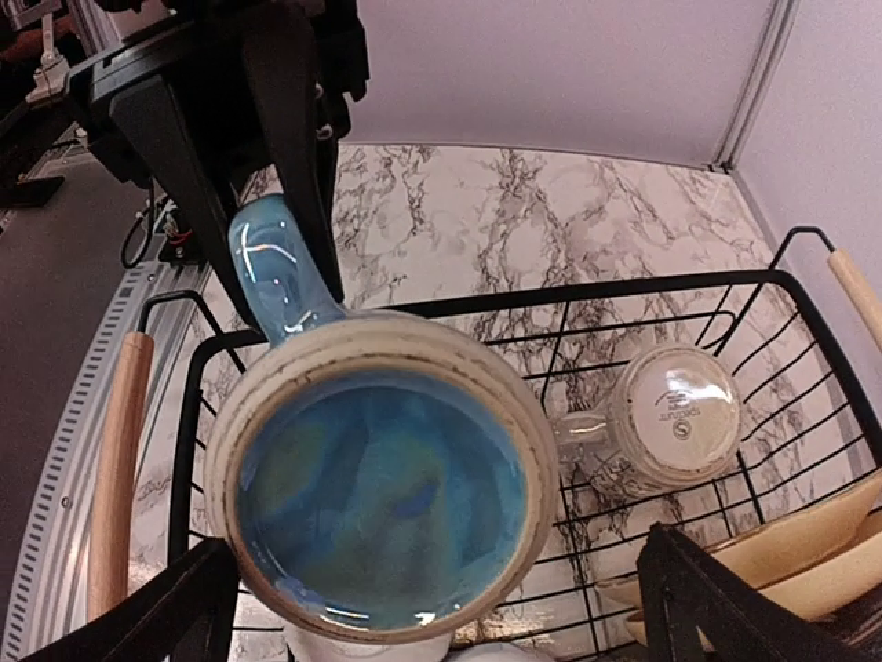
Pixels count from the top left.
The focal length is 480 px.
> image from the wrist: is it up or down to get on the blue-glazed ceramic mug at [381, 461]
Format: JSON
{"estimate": "up"}
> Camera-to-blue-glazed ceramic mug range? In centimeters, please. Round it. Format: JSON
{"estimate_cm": 10}
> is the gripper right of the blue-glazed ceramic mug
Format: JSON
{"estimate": true}
